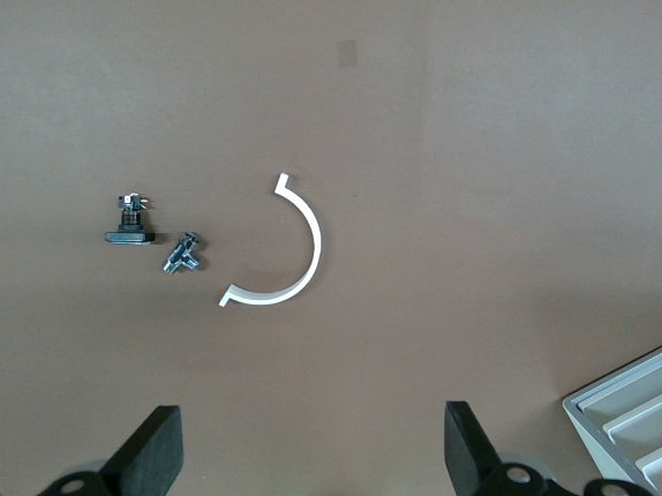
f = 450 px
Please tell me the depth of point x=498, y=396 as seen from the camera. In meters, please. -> I'd say 0.635m.
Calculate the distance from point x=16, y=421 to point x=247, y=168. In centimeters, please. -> ~50.3cm
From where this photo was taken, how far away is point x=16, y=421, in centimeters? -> Around 65.7cm.
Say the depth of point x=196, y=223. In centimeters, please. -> Approximately 58.7cm.
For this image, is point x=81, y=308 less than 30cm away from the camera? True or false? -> false
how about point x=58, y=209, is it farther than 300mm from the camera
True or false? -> true
